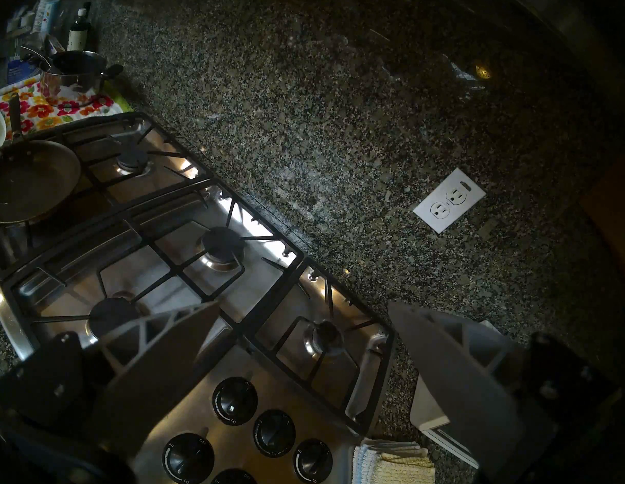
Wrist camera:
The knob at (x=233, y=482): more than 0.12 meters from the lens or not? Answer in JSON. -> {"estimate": true}
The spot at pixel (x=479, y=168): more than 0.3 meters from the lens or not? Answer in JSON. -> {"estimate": true}
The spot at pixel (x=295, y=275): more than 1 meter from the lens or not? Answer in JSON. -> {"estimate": false}
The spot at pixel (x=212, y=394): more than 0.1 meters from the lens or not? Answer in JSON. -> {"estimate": true}
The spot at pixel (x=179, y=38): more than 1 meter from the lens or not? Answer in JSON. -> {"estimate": false}
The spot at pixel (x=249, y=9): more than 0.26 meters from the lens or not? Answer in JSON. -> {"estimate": true}
